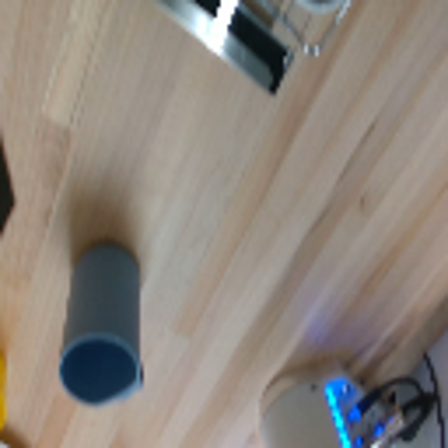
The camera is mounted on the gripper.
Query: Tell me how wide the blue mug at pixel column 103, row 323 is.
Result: 2.6 inches
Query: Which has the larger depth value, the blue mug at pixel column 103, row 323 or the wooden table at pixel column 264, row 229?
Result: the wooden table
